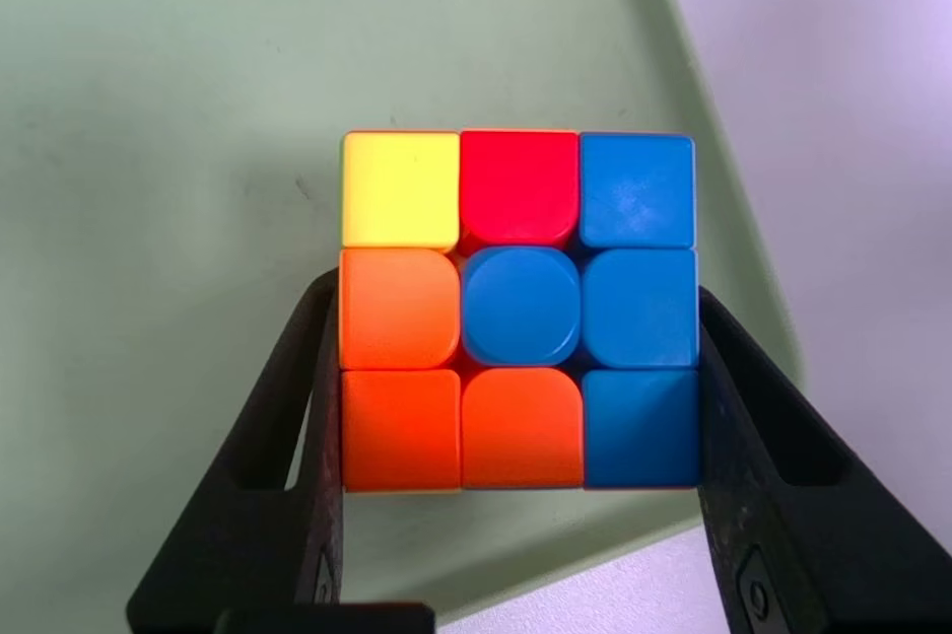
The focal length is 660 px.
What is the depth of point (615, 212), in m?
0.108
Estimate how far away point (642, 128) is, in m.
0.182
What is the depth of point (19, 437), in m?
0.160
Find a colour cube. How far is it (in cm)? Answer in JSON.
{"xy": [520, 269], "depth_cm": 10.7}
